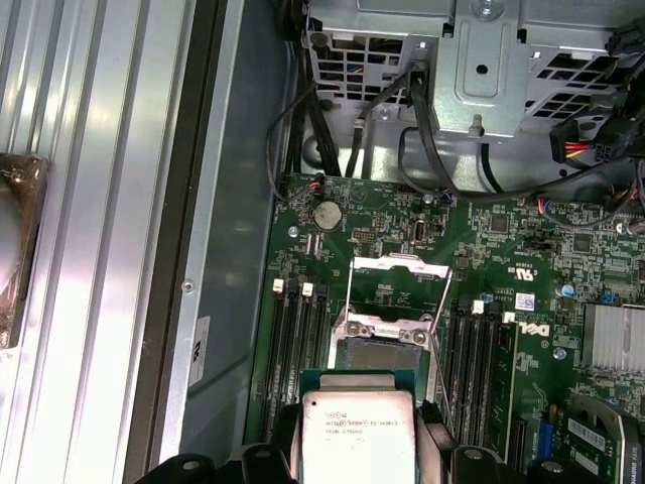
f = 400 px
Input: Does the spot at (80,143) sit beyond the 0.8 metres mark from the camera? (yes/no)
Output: No.
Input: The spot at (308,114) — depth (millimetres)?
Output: 309
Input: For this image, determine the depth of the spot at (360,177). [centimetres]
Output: 31
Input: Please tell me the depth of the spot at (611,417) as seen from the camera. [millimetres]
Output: 214
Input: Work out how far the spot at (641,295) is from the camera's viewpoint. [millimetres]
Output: 273
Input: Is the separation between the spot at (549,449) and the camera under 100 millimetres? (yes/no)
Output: No.
